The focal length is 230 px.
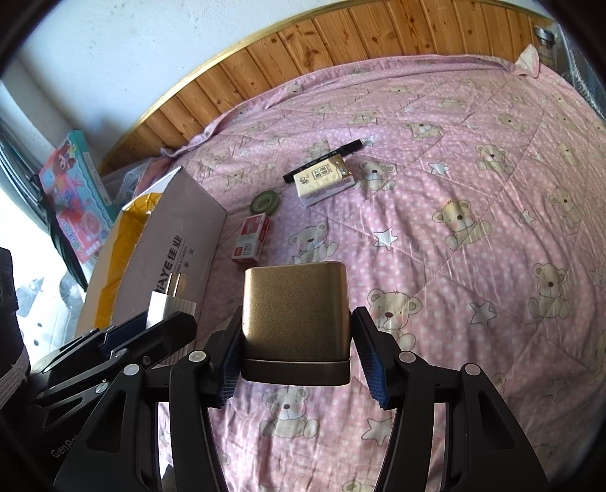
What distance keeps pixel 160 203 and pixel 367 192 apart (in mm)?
267

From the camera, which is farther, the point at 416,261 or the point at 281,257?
the point at 281,257

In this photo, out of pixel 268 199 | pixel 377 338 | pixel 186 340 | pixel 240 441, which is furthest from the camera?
pixel 268 199

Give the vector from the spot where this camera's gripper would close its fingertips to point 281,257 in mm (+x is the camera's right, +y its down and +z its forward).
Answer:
(-24, -29, 156)

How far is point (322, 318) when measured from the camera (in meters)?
0.088

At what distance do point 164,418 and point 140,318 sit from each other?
0.760ft

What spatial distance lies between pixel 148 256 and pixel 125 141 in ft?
2.641

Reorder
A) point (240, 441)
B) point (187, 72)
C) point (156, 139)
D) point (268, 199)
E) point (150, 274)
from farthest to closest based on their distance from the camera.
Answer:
point (156, 139)
point (187, 72)
point (268, 199)
point (150, 274)
point (240, 441)

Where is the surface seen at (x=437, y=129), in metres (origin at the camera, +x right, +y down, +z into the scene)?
(0.211, -0.186, 0.278)

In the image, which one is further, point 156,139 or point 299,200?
point 156,139

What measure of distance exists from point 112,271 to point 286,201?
369 mm

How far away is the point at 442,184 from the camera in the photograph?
23.2 cm

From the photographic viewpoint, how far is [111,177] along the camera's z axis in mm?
663

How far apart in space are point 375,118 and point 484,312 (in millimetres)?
357

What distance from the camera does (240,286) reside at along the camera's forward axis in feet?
0.949

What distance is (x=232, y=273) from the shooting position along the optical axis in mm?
308

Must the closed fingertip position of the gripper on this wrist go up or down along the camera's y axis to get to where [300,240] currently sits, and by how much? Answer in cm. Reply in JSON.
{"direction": "up", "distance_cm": 4.8}

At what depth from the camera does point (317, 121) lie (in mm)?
430

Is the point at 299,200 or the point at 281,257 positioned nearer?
the point at 281,257

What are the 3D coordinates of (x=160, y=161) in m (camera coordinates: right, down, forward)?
(-0.487, -0.311, 0.667)

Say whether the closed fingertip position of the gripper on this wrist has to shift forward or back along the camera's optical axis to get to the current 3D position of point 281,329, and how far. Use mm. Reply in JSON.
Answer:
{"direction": "back", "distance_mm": 39}

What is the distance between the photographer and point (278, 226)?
31.4cm

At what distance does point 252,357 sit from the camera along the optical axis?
9.0 cm

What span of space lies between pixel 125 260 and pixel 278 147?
0.390 metres

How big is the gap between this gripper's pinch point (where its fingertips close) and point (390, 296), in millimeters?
111

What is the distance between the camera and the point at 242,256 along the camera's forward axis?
0.294 metres

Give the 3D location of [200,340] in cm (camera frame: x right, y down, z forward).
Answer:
(-13.1, 11.8, 27.1)
